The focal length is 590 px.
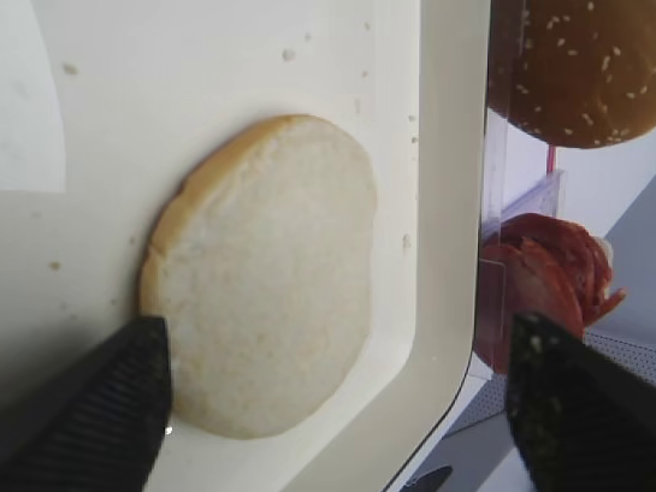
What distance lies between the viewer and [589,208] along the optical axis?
49.8cm

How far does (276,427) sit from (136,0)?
11.6 centimetres

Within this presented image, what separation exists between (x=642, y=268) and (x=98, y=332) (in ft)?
4.786

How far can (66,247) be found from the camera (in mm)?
123

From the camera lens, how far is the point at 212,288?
5.67 inches

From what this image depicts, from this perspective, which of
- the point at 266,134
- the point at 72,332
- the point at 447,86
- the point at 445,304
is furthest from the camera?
the point at 445,304

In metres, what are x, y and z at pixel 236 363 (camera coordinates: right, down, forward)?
(-0.024, 0.030, 0.155)

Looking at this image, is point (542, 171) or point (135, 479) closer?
point (135, 479)

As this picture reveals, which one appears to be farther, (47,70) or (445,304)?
(445,304)

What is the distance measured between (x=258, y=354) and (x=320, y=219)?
0.042m

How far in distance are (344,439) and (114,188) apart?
0.145 m

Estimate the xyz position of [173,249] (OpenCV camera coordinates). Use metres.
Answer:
(-0.035, 0.001, 0.135)

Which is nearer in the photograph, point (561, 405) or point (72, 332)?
point (561, 405)

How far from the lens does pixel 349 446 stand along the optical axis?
0.229 metres

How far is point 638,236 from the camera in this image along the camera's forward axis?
135.0cm

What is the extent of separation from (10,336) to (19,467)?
0.057 meters

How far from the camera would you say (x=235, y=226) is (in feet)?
0.480

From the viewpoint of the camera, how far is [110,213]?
0.129 meters

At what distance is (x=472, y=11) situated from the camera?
212mm

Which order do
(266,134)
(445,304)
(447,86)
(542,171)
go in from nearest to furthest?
1. (266,134)
2. (447,86)
3. (445,304)
4. (542,171)

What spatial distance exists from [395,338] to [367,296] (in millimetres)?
62

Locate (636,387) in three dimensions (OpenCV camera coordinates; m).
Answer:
(0.045, 0.021, 0.087)

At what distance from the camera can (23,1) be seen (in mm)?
106
